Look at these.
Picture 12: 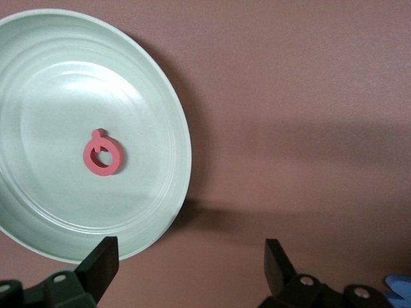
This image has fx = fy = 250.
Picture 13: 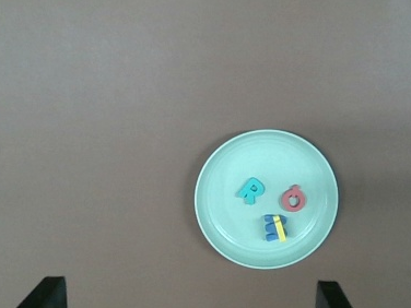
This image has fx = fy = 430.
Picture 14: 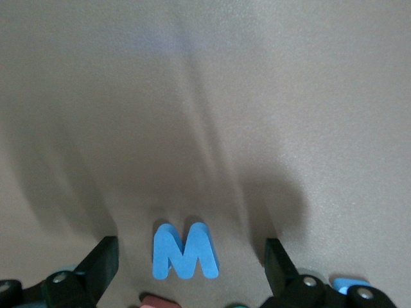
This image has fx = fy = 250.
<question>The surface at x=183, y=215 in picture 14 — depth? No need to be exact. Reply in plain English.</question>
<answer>Looks like 14 cm.</answer>
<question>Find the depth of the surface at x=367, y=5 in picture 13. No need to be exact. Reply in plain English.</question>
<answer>The depth is 57 cm.</answer>
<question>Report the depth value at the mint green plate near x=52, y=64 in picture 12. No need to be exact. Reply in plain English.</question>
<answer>Roughly 20 cm from the viewpoint.</answer>
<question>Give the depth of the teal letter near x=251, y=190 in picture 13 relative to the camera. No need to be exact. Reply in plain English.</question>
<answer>It's roughly 60 cm from the lens.</answer>
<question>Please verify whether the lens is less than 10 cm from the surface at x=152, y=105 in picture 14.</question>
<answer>No</answer>
